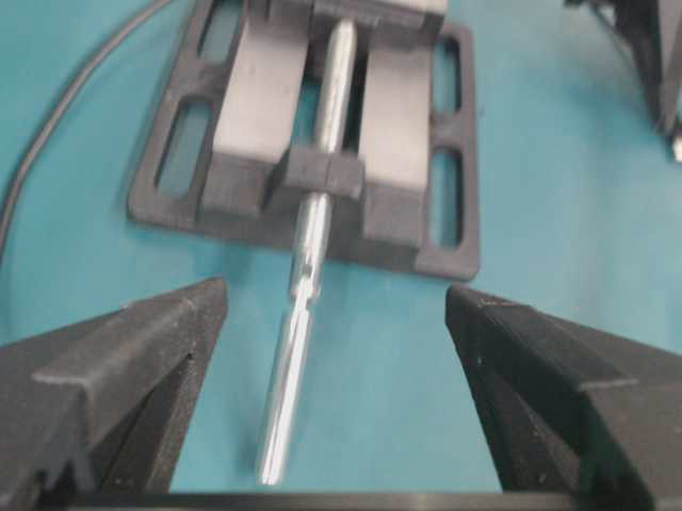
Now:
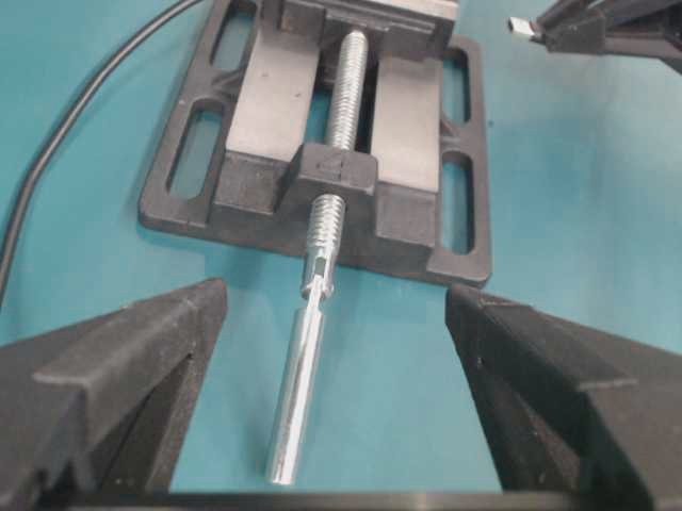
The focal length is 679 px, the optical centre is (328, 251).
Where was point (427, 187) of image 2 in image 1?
[415, 185]
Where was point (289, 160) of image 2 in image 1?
[276, 162]
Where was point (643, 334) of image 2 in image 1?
[630, 326]
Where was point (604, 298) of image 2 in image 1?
[592, 290]
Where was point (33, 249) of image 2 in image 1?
[22, 250]
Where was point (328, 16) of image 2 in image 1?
[316, 8]
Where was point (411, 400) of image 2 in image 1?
[399, 397]
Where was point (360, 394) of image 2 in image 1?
[349, 391]
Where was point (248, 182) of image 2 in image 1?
[236, 180]
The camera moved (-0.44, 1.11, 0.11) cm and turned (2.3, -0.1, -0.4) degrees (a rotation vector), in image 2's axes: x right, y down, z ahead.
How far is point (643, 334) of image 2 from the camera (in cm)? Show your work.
Match in image 1: (630, 326)
Lens distortion: small
Without the rotation = (630, 326) rotated by (-2.3, 0.1, 0.4) degrees = (632, 356)
Shift in y = 356 - 334 = 22 px
Pixels from centre = 356 - 251 = 105 px
Depth = (focal length * move down - pixels from centre * move ahead) / shift = (679 * 1.11 - 105 * 0.11) / 22 = (753.69 - 11.55) / 22 = 742.14 / 22 = 33.7 cm
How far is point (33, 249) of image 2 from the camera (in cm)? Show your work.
Match in image 1: (22, 250)
Lens distortion: small
Without the rotation = (22, 250) rotated by (-2.3, 0.1, 0.4) degrees = (23, 275)
Shift in y = 275 - 249 = 26 px
Pixels from centre = 275 - 251 = 24 px
Depth = (focal length * move down - pixels from centre * move ahead) / shift = (679 * 1.11 - 24 * 0.11) / 26 = (753.69 - 2.64) / 26 = 751.05 / 26 = 28.9 cm
